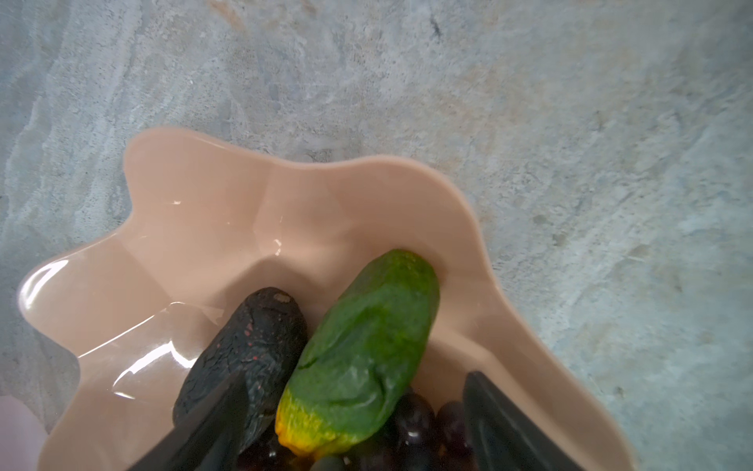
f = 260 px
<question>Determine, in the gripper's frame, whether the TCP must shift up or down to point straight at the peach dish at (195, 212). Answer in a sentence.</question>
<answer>In the gripper's own frame, the vertical direction toward the peach dish at (195, 212) is up.</answer>
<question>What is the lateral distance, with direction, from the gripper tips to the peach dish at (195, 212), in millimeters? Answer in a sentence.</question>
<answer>The left/right displacement of the peach dish at (195, 212) relative to the tool tip is 78 mm left.</answer>
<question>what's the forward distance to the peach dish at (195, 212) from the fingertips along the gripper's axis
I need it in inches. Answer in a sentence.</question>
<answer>The remaining forward travel before the fingers are even with the peach dish at (195, 212) is 2.1 in.</answer>
